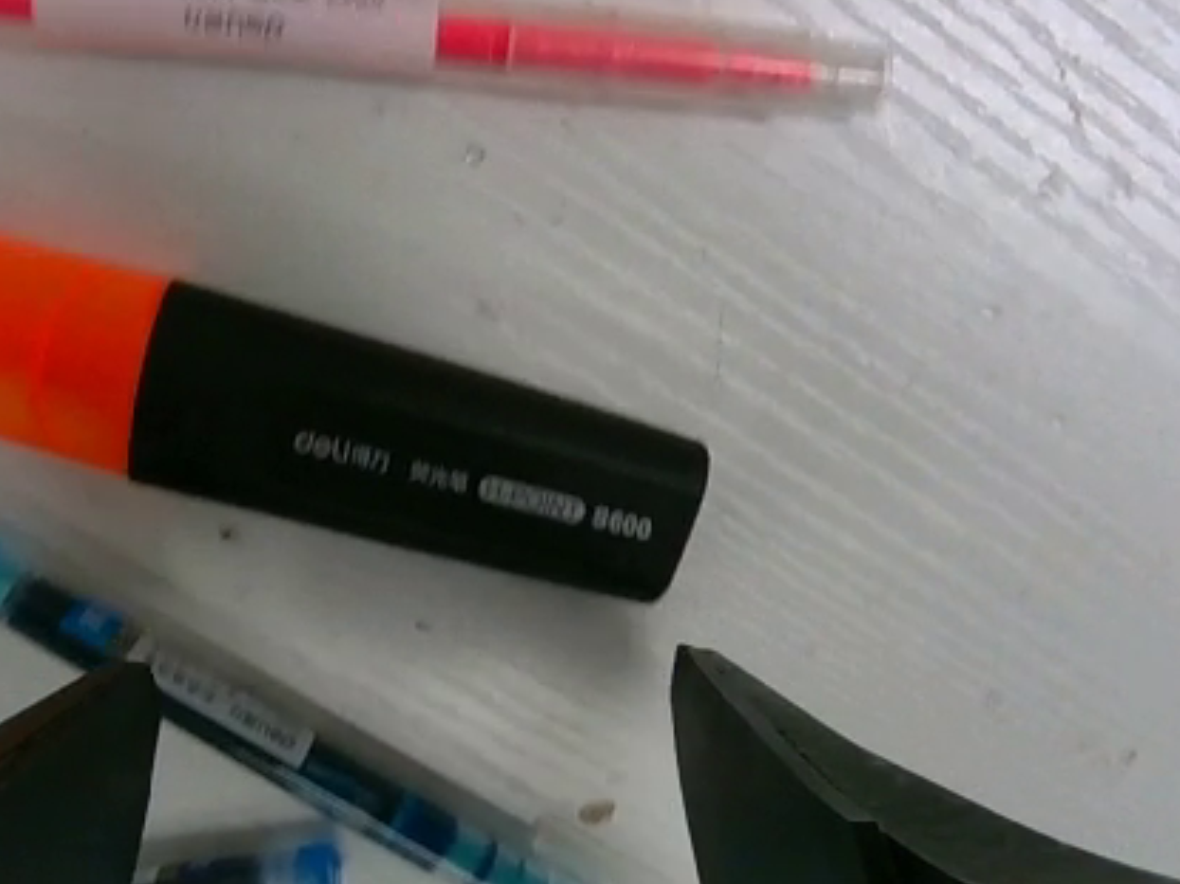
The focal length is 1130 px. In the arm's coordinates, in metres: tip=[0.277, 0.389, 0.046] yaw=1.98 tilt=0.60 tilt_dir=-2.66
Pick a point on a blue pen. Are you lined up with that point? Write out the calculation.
Blue pen: pixel (348, 777)
Where the gripper would land if lowered vertically: (422, 635)
Gap right in the image ≈ -0.011 m
Gap up in the image ≈ -0.020 m
Image right, in the arm's axes = (cos(yaw), sin(yaw)) = (cos(1.98), sin(1.98)) = (-0.398, 0.917)
Image up, in the arm's axes = (-sin(yaw), cos(yaw)) = (-0.917, -0.398)
Move = gap right × image right + gap up × image up = -0.011 × (-0.398, 0.917) + (-0.020) × (-0.917, -0.398) = (0.023, -0.002) m
Goal = tip + move = (0.277, 0.389) + (0.023, -0.002) = (0.300, 0.387) m
Length of the move = √(0.023² + (-0.002)²) = 0.023 m
Lined up (within 0.02 m)? 0.023 ≥ 0.02, so no
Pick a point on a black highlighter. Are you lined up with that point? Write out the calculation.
Black highlighter: pixel (299, 422)
Where the gripper would land if lowered vertically: (422, 635)
Gap right in the image ≈ -0.014 m
Gap up in the image ≈ 0.034 m
Image right, in the arm's axes = (cos(yaw), sin(yaw)) = (cos(1.98), sin(1.98)) = (-0.398, 0.917)
Image up, in the arm's axes = (-sin(yaw), cos(yaw)) = (-0.917, -0.398)
Move = gap right × image right + gap up × image up = -0.014 × (-0.398, 0.917) + 0.034 × (-0.917, -0.398) = (-0.026, -0.026) m
Goal = tip + move = (0.277, 0.389) + (-0.026, -0.026) = (0.251, 0.363) m
Length of the move = √((-0.026)² + (-0.026)²) = 0.037 m
Lined up (within 0.02 m)? 0.037 ≥ 0.02, so no
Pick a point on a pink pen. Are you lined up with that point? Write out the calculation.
Pink pen: pixel (248, 21)
Where the gripper would land if lowered vertically: (422, 635)
Gap right in the image ≈ -0.019 m
Gap up in the image ≈ 0.082 m
Image right, in the arm's axes = (cos(yaw), sin(yaw)) = (cos(1.98), sin(1.98)) = (-0.398, 0.917)
Image up, in the arm's axes = (-sin(yaw), cos(yaw)) = (-0.917, -0.398)
Move = gap right × image right + gap up × image up = -0.019 × (-0.398, 0.917) + 0.082 × (-0.917, -0.398) = (-0.068, -0.050) m
Goal = tip + move = (0.277, 0.389) + (-0.068, -0.050) = (0.209, 0.339) m
Length of the move = √((-0.068)² + (-0.050)²) = 0.084 m
Lined up (within 0.02 m)? 0.084 ≥ 0.02, so no
